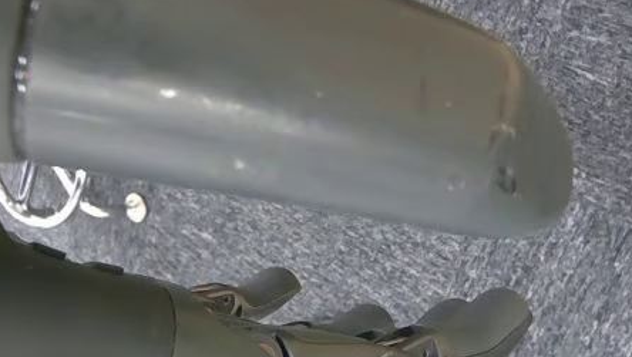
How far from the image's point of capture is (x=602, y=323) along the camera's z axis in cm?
64.4

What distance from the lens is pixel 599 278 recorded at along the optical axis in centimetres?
63.9

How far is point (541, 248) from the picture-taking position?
67.1 cm

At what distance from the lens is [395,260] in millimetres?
777

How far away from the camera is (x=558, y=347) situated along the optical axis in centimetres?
67.8

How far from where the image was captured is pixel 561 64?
626 mm

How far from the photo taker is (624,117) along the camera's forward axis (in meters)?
0.599

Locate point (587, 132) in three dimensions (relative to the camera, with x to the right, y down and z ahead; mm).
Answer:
(285, -48, 623)

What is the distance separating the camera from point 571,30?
2.017 feet

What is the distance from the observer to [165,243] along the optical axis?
983 millimetres

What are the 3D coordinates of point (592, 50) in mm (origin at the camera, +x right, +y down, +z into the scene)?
(285, -132, 606)

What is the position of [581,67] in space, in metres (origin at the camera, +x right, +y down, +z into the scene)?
(0.276, -0.116, 0.615)
